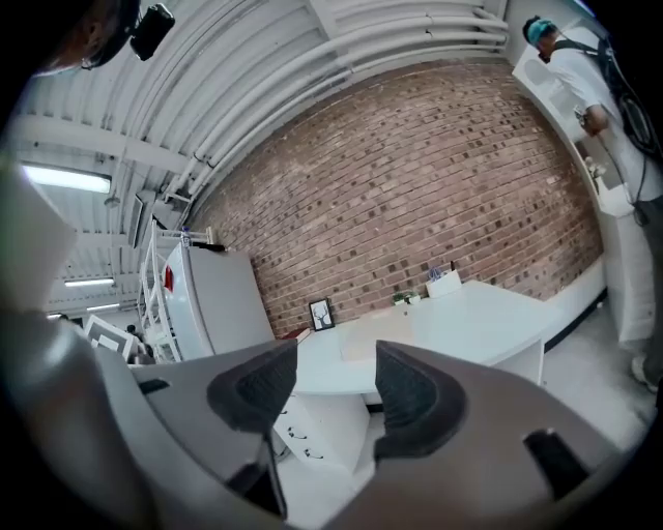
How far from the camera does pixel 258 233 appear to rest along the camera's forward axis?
128.0 centimetres

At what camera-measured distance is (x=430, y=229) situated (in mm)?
816

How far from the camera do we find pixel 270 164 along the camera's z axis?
1.240 m

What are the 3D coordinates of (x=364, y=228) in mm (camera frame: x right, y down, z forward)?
(192, -227, 956)

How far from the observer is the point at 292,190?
114.7cm

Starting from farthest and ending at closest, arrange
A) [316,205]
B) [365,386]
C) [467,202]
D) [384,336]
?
[316,205]
[467,202]
[384,336]
[365,386]

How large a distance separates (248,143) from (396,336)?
2.182m

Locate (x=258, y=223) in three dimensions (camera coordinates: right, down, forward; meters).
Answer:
(-0.661, -0.365, 1.281)

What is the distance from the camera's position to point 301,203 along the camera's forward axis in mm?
1117

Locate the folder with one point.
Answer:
(373, 337)

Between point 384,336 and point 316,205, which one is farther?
point 316,205

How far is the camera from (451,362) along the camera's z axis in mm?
53

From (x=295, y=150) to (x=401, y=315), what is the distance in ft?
4.685

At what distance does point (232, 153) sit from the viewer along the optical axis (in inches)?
47.61

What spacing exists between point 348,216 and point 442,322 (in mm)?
787

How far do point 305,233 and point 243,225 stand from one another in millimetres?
711

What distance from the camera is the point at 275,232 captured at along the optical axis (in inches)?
47.59

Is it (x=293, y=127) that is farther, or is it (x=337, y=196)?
(x=293, y=127)
